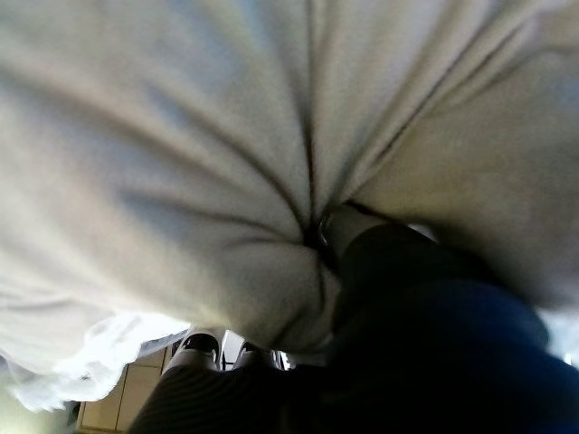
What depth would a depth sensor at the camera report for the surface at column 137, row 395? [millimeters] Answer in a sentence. The camera is separated from the surface at column 137, row 395 by 1172 mm.
